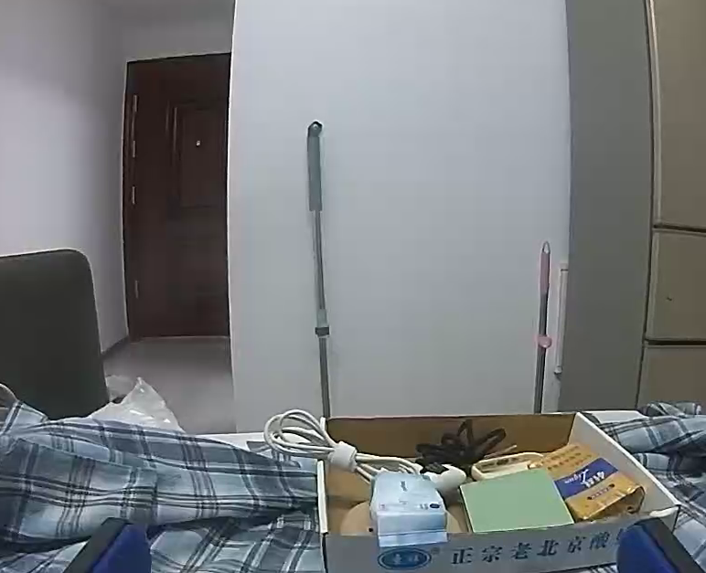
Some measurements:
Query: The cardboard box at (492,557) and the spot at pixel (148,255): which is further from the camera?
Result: spot at pixel (148,255)
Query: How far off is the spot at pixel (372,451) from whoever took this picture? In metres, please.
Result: 0.479
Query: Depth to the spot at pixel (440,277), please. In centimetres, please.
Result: 153.9
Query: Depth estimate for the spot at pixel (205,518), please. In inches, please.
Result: 14.0
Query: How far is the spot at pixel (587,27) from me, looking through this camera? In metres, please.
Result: 1.316
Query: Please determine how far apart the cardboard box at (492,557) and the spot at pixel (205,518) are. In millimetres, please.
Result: 195
